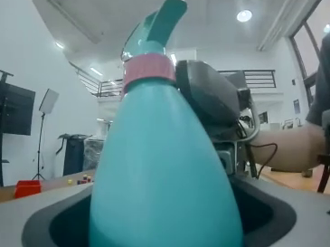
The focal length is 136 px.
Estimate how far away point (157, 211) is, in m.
0.043
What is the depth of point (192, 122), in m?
0.061
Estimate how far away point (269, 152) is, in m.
0.220
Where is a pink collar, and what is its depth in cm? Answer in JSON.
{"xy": [149, 71], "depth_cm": 7.3}
